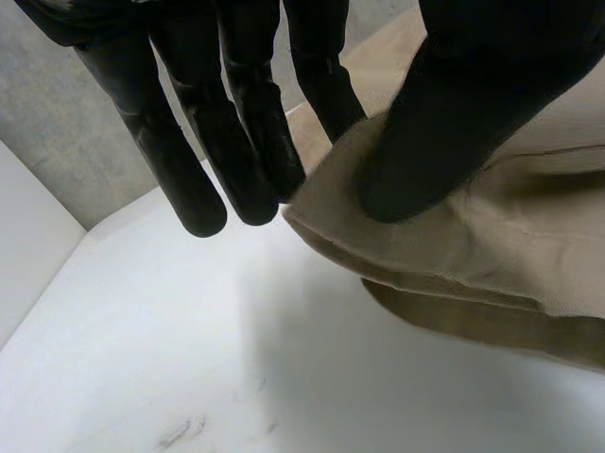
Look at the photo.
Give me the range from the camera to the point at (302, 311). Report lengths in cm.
~20.3 cm
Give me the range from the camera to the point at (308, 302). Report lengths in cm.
~20.7 cm
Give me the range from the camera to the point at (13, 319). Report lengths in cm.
~43.9 cm
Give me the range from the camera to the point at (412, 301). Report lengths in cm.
~17.3 cm
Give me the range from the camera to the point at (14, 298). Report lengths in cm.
~45.6 cm
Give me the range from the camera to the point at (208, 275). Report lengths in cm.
~28.8 cm
